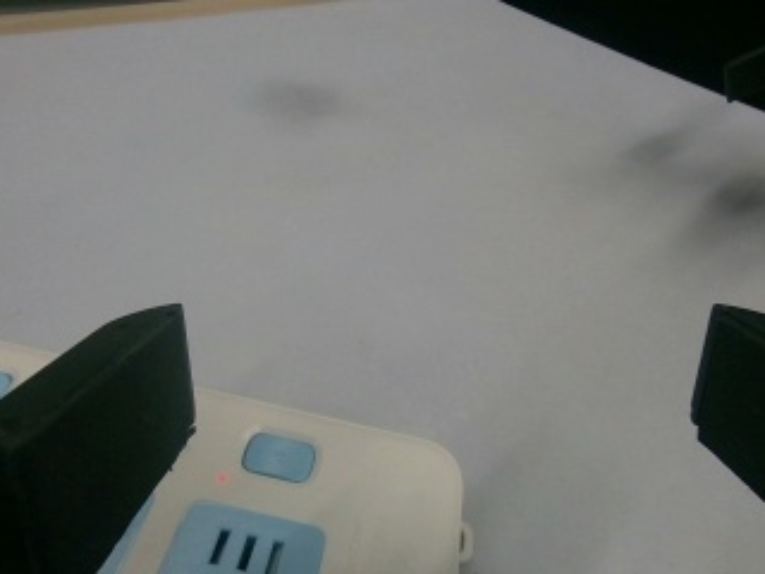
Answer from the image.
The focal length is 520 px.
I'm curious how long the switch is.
The estimated length of the switch is 19 mm.
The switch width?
In reality, the switch is 11 mm wide.
